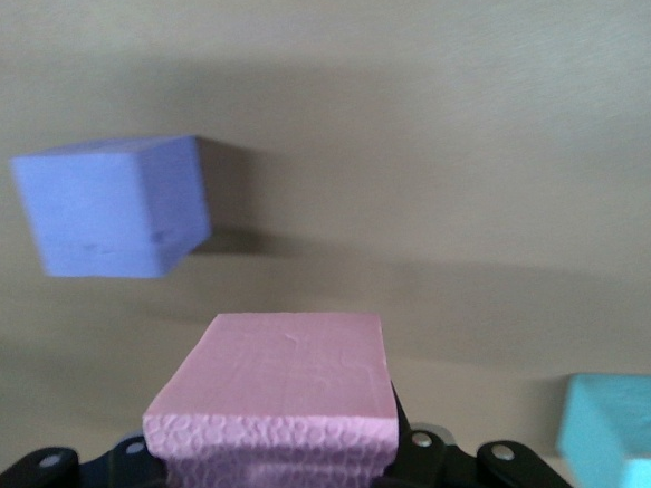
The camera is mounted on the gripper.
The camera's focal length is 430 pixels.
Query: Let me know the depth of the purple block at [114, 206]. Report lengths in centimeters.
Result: Roughly 19 centimeters.
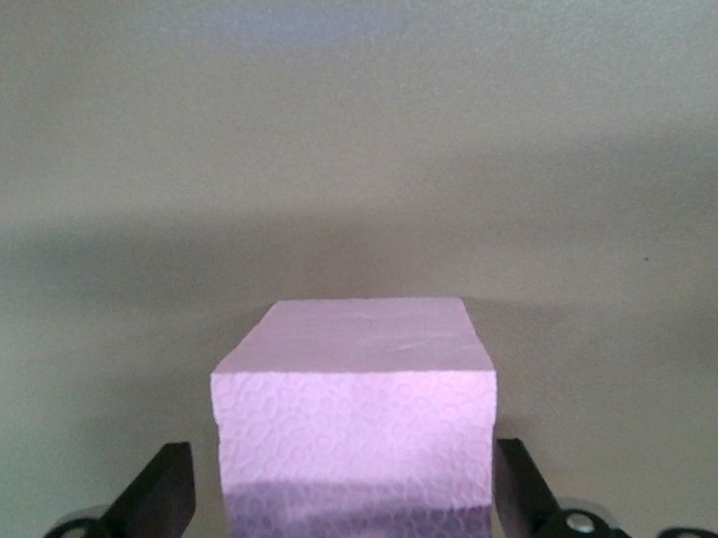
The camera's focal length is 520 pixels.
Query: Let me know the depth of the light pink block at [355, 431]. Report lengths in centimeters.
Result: Roughly 11 centimeters.
